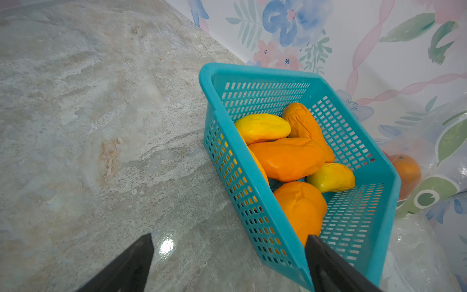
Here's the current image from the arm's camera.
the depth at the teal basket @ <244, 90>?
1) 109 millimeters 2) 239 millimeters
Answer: 2) 239 millimeters
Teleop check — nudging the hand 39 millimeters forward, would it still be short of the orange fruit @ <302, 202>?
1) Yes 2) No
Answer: 1) Yes
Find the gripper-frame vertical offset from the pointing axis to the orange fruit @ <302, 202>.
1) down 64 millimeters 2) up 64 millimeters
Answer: 1) down 64 millimeters
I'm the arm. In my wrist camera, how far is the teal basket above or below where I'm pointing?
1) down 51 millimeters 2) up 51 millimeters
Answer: 2) up 51 millimeters
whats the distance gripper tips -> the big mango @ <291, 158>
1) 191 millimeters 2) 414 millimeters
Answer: 1) 191 millimeters
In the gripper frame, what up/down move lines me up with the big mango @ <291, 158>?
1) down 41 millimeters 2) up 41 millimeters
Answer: 1) down 41 millimeters
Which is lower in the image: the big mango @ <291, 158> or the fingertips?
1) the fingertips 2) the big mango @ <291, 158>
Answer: 1) the fingertips
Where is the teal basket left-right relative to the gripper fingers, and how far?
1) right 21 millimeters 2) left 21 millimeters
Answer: 1) right 21 millimeters
